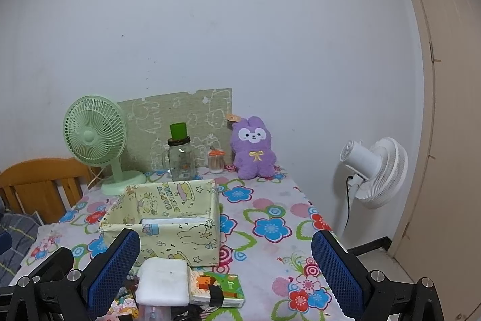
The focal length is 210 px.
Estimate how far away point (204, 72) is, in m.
0.659
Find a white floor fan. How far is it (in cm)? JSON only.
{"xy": [379, 168], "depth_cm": 61.0}
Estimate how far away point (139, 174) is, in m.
0.700
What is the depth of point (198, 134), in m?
0.741
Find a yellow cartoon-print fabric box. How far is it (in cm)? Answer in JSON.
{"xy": [194, 243], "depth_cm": 30.1}
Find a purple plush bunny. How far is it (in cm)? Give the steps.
Pixel: (256, 159)
Opposite edges: (234, 151), (270, 145)
Apparent span = √((270 - 234)² + (151 - 145)²) = 36 px
Actual span ≈ 11.8 cm
Distance from the camera = focal length × actual span / apparent span = 210 × 11.8 / 36 = 68.8 cm
